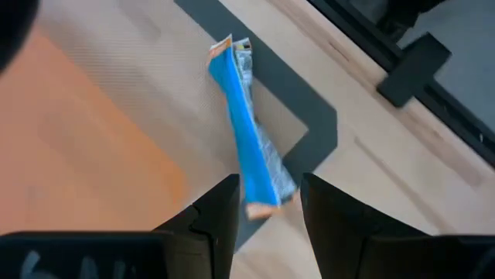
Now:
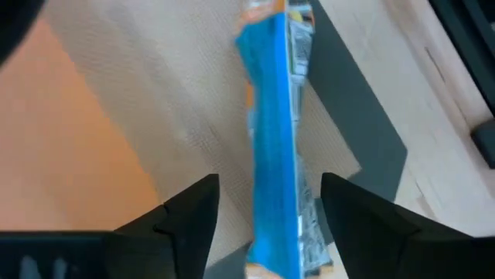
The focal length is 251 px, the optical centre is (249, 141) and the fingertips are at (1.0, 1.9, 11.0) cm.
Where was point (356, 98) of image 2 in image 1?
[292, 84]
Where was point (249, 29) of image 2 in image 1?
[213, 61]
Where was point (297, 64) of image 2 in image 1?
[243, 73]
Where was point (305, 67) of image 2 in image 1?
[250, 74]
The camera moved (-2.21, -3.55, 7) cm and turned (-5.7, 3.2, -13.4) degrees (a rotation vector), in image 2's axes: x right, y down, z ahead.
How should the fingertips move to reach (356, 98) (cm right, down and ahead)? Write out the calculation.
Match in image 1: (292, 84)
Lens distortion: small
Without the rotation = (292, 84) rotated by (5.7, -3.2, 13.4) degrees = (294, 68)
Disparity in x = 294 - 356 = -62 px
Pixels from centre = 294 - 249 = 45 px
Depth = (focal length * move right - pixels from centre * move ahead) / disparity = (251 * (-2.21) - 45 * 7) / (-62) = (-554.71 - 315) / (-62) = -869.71 / (-62) = 14.0 cm
Right of the camera = (x - centre x) * depth / focal length = (356 - 249) * 14.0 / 251 = 6.0 cm
Down from the camera = (y - centre y) * depth / focal length = (98 - 141) * 14.0 / 251 = -2.4 cm
From the fingertips = (right, down, depth) - fingertips = (6.0, -2.4, 14.0) - (1.0, 1.9, 11.0) = (5.0, -4.3, 3.0) cm
If I closed now, would that point be between the fingertips? no
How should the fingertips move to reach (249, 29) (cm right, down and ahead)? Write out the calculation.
Match in image 1: (213, 61)
Lens distortion: small
Without the rotation = (213, 61) rotated by (5.7, -3.2, 13.4) degrees = (221, 24)
Disparity in x = 221 - 249 = -28 px
Pixels from centre = 221 - 249 = -28 px
Depth = (focal length * move right - pixels from centre * move ahead) / disparity = (251 * (-2.21) - (-28) * 7) / (-28) = (-554.71 - (-196)) / (-28) = -358.71 / (-28) = 12.8 cm
Right of the camera = (x - centre x) * depth / focal length = (249 - 249) * 12.8 / 251 = 0.0 cm
Down from the camera = (y - centre y) * depth / focal length = (29 - 141) * 12.8 / 251 = -5.7 cm
From the fingertips = (right, down, depth) - fingertips = (0.0, -5.7, 12.8) - (1.0, 1.9, 11.0) = (-1.0, -7.6, 1.8) cm
If I closed now, would that point be between the fingertips? no
